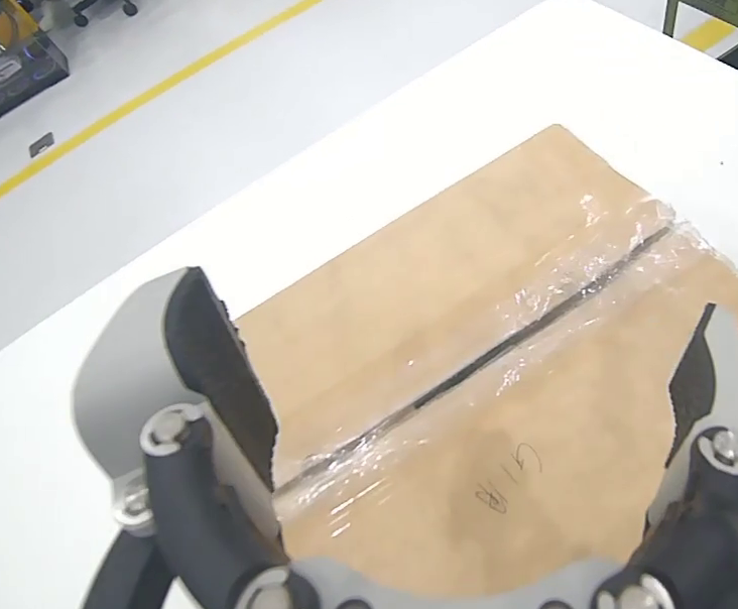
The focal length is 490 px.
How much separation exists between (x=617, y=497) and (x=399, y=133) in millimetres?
518

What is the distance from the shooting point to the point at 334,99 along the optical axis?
5.736ft

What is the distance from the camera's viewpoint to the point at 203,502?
0.265 feet

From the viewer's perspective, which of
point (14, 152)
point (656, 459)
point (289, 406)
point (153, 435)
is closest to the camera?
point (153, 435)

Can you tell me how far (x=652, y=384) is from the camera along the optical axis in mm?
221

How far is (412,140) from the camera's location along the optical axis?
0.602 metres

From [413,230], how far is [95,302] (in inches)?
19.40

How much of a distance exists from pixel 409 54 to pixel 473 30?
25.5 cm

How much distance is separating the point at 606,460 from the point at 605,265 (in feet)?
0.362

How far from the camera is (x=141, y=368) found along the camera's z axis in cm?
10.0

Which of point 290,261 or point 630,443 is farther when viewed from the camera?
point 290,261

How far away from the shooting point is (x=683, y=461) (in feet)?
0.252

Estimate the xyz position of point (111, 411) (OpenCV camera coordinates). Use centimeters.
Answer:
(-4.8, 2.0, 9.9)

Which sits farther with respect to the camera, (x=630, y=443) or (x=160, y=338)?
(x=630, y=443)

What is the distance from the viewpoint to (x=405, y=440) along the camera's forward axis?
0.254 metres

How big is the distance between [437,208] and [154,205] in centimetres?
165.6

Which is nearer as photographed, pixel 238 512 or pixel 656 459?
pixel 238 512

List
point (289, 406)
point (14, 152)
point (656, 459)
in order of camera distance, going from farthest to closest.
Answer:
point (14, 152) > point (289, 406) > point (656, 459)

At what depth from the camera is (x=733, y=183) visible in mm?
421

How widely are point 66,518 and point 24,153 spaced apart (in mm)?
2267

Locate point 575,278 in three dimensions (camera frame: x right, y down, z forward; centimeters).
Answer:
(11.8, -1.5, 26.3)

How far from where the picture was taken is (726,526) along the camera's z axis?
0.064m

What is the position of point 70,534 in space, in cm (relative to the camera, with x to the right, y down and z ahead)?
(-28.0, 21.7, 50.1)
